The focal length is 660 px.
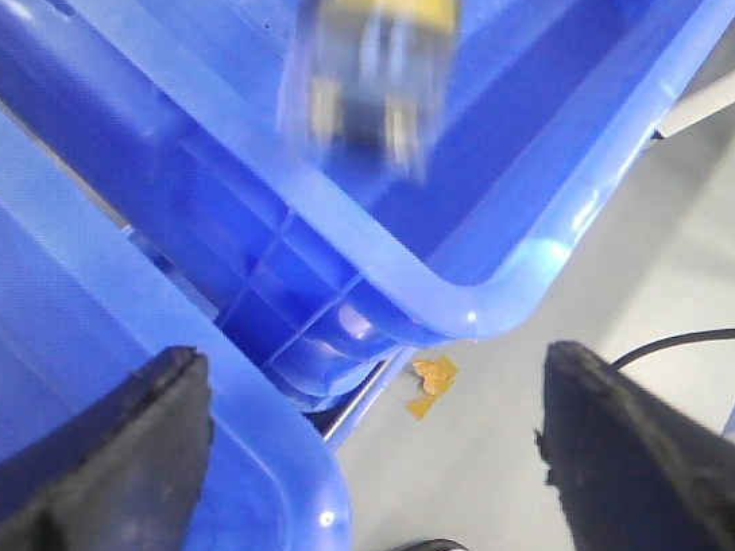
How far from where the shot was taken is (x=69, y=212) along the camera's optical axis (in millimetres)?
165

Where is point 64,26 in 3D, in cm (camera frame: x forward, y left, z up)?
(19.8, 9.1, 7.5)

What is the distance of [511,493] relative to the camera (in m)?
1.241

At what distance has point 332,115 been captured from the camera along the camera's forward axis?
18.0 centimetres

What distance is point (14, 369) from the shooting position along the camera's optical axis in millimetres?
301

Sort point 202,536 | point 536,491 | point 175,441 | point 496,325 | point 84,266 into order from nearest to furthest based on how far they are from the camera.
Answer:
1. point 175,441
2. point 84,266
3. point 496,325
4. point 202,536
5. point 536,491

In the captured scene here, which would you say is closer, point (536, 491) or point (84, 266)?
point (84, 266)

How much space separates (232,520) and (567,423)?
0.137m

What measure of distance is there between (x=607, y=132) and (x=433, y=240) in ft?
0.550

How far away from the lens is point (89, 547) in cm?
7.2

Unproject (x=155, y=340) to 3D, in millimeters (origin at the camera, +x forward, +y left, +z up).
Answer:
(163, 51, -16)

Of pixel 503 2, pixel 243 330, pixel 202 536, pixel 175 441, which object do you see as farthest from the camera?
pixel 503 2

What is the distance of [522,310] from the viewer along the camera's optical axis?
0.204 m

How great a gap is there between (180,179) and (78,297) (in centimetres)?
7.5

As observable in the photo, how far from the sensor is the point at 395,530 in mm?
1155

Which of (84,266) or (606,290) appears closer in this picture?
(84,266)

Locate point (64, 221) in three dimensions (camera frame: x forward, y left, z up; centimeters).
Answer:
(16.4, 7.4, 1.3)

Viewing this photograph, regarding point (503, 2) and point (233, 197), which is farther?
point (503, 2)

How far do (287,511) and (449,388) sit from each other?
45.37 inches

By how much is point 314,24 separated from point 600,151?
129 mm

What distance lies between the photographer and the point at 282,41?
1.373ft

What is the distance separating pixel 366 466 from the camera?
46.65 inches

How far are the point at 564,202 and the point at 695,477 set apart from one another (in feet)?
0.546
